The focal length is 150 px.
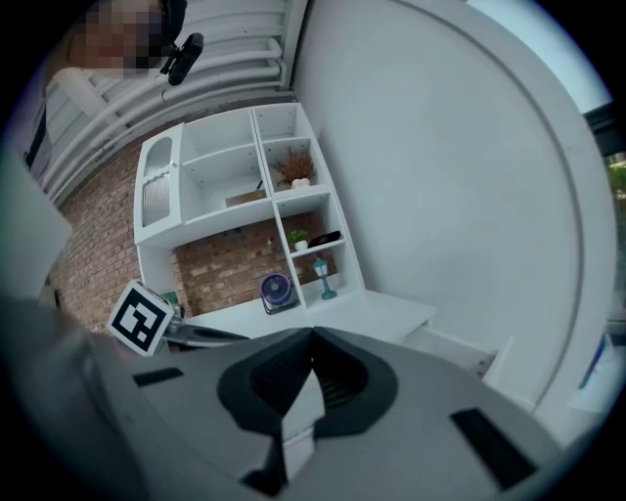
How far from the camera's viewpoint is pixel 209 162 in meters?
0.590

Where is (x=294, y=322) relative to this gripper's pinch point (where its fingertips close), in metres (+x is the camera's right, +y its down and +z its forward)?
(-0.066, 0.219, 0.428)

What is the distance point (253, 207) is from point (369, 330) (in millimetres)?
642

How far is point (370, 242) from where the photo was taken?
74.0 centimetres

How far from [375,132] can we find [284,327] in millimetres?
861

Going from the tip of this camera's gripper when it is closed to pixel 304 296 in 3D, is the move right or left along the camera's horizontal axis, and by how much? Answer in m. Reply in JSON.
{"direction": "left", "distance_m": 0.044}

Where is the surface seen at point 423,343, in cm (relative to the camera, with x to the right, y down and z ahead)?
(30.5, 25.8, 31.8)

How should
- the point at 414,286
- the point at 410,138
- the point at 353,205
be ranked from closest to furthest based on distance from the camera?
the point at 410,138 → the point at 414,286 → the point at 353,205

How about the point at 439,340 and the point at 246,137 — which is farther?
the point at 246,137

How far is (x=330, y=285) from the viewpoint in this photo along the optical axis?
842mm

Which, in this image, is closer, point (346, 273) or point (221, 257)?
point (346, 273)

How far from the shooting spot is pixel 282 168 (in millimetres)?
697

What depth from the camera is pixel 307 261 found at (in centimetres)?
91.9

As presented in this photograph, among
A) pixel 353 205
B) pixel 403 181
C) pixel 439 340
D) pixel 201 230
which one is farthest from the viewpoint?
pixel 353 205

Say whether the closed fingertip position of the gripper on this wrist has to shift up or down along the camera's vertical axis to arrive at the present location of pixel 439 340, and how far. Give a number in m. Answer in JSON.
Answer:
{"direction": "down", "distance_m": 0.165}

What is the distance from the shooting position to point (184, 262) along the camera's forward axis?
0.743 meters

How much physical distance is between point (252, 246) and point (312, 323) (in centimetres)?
59.7

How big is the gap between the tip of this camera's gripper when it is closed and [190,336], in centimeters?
18.0

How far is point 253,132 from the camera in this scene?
0.615m

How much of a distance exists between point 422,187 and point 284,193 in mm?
536

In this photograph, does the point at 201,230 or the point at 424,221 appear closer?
the point at 424,221

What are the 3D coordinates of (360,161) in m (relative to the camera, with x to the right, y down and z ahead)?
(0.224, -0.435, 0.631)

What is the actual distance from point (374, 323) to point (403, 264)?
324mm

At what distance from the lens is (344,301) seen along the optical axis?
23.70 inches

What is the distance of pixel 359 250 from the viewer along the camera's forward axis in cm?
85.2

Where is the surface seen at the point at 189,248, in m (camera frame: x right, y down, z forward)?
(-0.775, -0.025, 0.758)

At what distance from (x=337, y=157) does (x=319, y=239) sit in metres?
0.524
